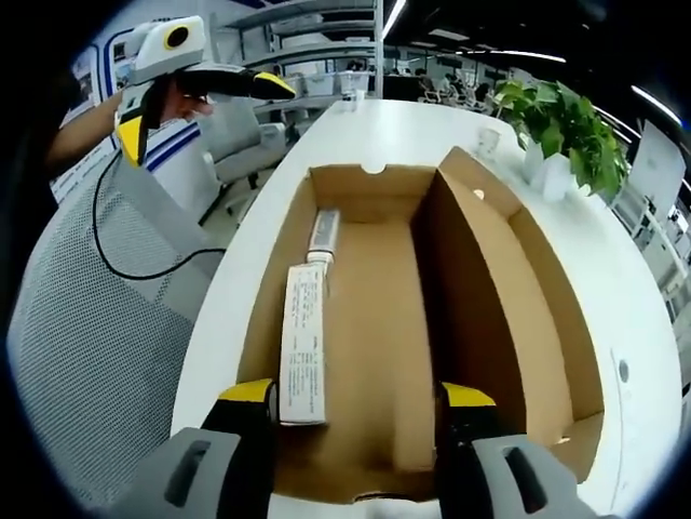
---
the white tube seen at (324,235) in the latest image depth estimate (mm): 249
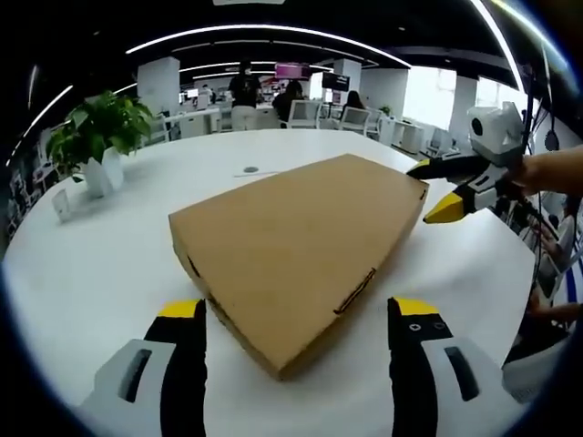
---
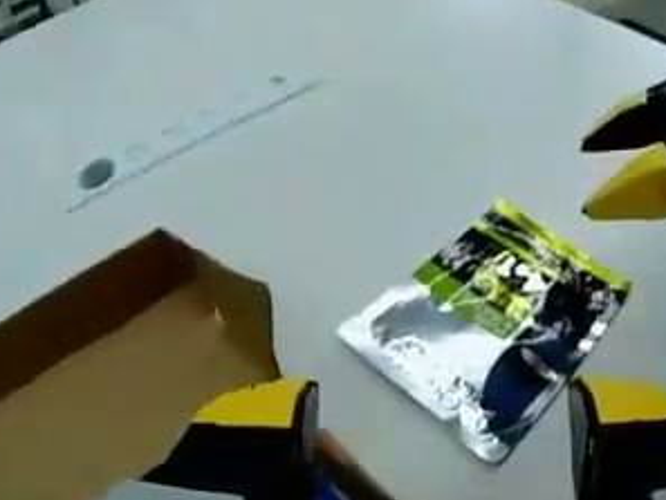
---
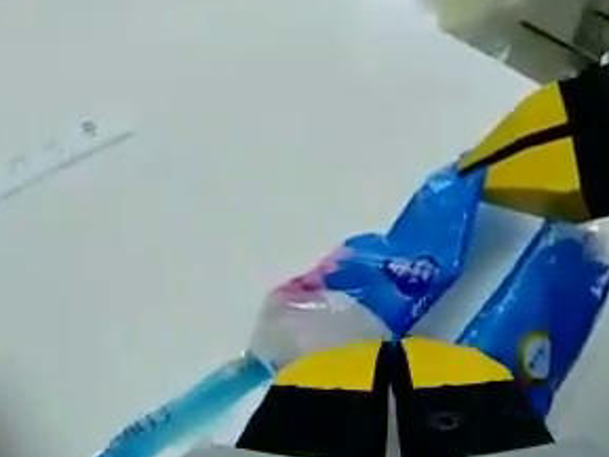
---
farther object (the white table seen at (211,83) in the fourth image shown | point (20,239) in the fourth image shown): white table seen at (211,83) in the fourth image shown
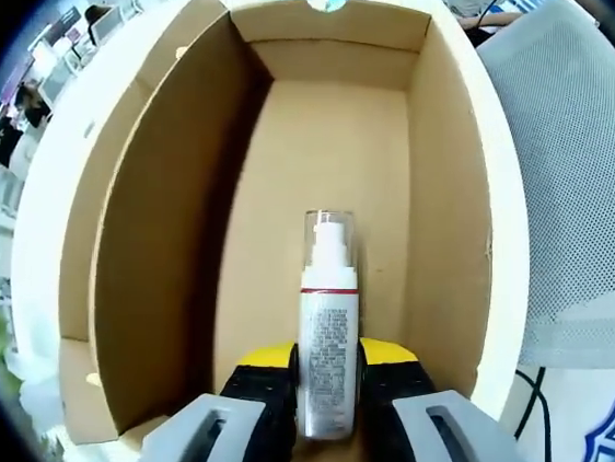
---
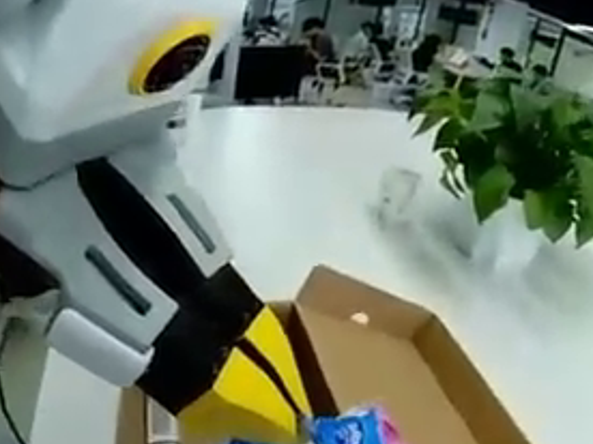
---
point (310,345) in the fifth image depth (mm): 95
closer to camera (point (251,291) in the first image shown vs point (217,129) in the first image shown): point (251,291) in the first image shown
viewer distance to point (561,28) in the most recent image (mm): 5236
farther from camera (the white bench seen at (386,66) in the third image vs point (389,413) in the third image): white bench seen at (386,66) in the third image
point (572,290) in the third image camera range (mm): 281
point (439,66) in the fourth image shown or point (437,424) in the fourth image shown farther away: point (439,66) in the fourth image shown
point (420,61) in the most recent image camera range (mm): 5508
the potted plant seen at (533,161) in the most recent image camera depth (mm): 549
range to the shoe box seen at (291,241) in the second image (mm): 125
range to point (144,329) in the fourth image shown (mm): 282
